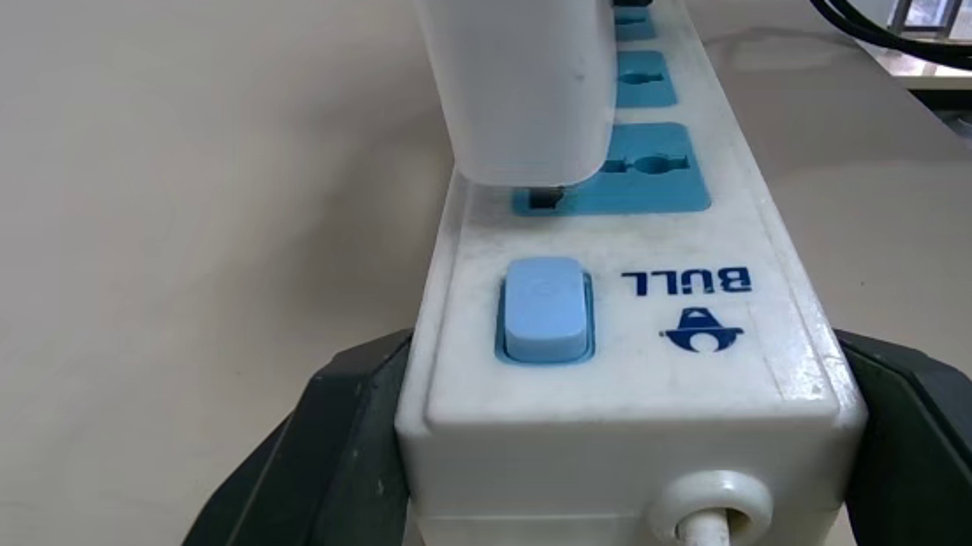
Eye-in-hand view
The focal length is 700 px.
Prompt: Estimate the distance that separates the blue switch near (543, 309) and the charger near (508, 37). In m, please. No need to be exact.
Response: 0.03 meters.

